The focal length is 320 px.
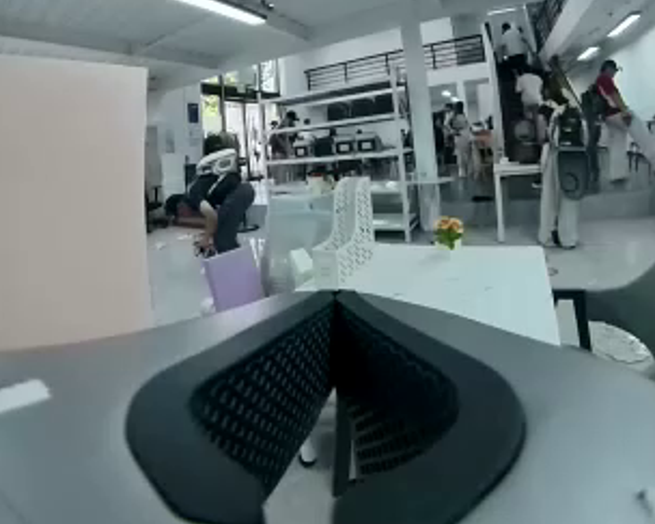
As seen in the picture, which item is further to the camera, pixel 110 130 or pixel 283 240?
pixel 283 240

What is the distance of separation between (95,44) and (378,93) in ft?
12.275

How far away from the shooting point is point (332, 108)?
3680 mm

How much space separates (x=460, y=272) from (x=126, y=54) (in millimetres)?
4853

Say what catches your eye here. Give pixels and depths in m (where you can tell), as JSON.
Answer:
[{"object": "file holder", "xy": [343, 223], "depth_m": 1.083}, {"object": "folder", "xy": [29, 199]}]

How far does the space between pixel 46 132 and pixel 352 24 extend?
14.298 feet

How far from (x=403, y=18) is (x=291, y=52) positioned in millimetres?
1771

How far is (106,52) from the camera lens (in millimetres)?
3225

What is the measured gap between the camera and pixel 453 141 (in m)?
5.490

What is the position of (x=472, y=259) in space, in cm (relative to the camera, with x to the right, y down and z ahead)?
(48.2, 1.3, 106.9)

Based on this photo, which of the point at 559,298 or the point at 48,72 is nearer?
the point at 48,72

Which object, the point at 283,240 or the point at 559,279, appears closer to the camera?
the point at 283,240

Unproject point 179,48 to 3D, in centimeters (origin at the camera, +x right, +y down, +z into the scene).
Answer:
(-233.8, -304.7, 396.3)

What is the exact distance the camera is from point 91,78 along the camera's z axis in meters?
0.259

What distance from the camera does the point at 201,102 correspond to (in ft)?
16.980

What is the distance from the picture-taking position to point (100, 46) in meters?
3.107

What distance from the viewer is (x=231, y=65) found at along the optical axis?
4482 mm

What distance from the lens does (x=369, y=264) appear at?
1151mm
